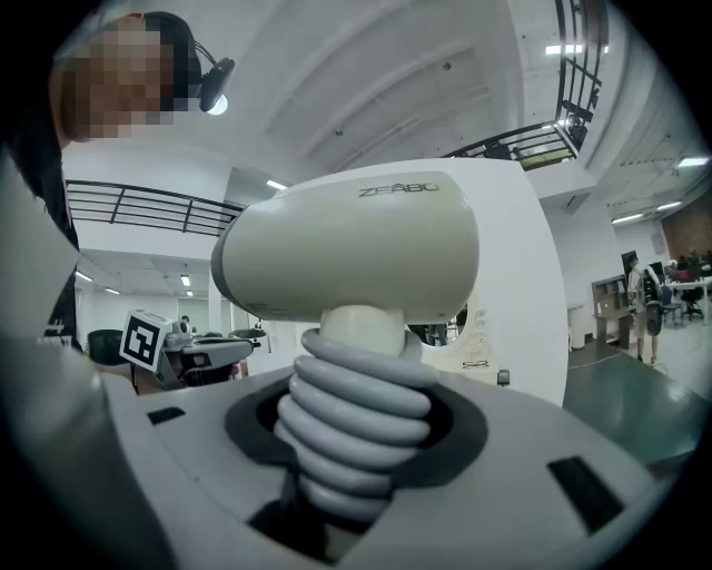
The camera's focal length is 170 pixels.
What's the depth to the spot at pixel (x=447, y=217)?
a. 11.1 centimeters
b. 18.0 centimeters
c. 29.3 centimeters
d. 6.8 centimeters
d
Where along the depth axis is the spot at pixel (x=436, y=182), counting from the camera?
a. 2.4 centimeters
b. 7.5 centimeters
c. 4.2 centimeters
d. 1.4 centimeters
b
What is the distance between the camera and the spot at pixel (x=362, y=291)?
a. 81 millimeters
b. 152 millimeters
a
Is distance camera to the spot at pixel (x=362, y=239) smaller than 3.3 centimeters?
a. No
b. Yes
a
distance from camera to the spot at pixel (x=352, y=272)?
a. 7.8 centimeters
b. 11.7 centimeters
a
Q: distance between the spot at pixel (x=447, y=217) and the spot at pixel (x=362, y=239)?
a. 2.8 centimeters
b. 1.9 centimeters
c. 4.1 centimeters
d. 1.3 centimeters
c
